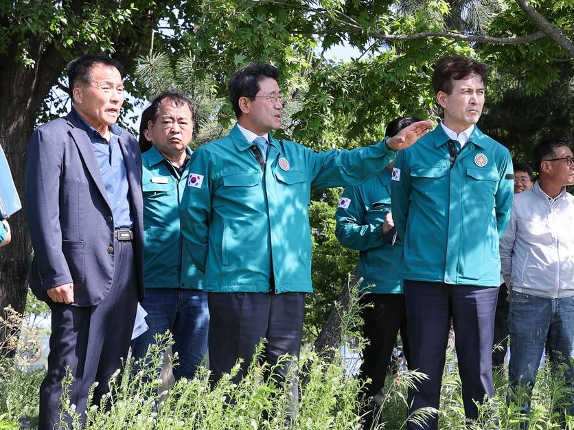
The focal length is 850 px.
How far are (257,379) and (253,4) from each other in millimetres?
3956

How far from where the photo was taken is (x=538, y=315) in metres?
5.63

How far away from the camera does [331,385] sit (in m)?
3.32

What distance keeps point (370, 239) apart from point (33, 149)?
2.38 metres

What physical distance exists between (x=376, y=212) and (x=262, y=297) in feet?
5.72

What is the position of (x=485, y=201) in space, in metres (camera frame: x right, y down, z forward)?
(1.11, -0.07, 4.78)

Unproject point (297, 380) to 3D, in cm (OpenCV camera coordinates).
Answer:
(4, 69, 349)

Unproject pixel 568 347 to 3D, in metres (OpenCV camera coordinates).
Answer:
(1.89, 0.89, 5.71)

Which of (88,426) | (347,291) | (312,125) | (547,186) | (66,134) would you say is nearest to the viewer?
(88,426)

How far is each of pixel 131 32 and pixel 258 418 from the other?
28.8 ft

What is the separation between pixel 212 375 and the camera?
4.47 meters

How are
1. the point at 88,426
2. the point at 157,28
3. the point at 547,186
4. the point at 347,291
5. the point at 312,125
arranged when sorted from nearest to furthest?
1. the point at 88,426
2. the point at 547,186
3. the point at 312,125
4. the point at 347,291
5. the point at 157,28

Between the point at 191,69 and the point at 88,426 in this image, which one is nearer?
the point at 88,426

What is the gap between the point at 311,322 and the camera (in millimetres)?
19435

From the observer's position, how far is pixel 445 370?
735cm

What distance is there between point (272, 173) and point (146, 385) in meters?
1.65

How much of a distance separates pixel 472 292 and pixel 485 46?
3.66 metres

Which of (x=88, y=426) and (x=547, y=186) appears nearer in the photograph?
(x=88, y=426)

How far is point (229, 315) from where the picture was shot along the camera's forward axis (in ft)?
14.2

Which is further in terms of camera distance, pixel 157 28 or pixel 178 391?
pixel 157 28

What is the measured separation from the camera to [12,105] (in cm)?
1101

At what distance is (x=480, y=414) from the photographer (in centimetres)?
401

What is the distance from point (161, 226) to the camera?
17.4 feet
